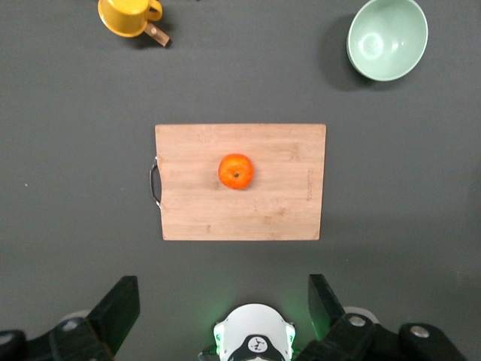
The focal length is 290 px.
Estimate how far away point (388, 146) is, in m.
0.58
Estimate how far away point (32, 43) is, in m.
0.54
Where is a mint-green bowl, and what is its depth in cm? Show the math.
Pixel: (388, 31)
Edges: (347, 40), (427, 40)
Span in pixels = 427 - 347 = 80 px
Actual span: about 13.2 cm
Distance = focal length * actual span / span in pixels = 290 * 13.2 / 80 = 47.9 cm
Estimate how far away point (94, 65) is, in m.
0.55
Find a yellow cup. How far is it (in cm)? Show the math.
Pixel: (125, 18)
Edges: (101, 18), (160, 18)
Span in pixels = 160 - 101 = 59 px
Actual span: about 9.3 cm
Distance = focal length * actual span / span in pixels = 290 * 9.3 / 59 = 45.7 cm
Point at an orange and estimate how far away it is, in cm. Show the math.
Pixel: (236, 168)
Edges: (235, 153), (235, 189)
Span in pixels = 189 - 153 = 36 px
Actual span: about 6.5 cm
Distance = focal length * actual span / span in pixels = 290 * 6.5 / 36 = 52.4 cm
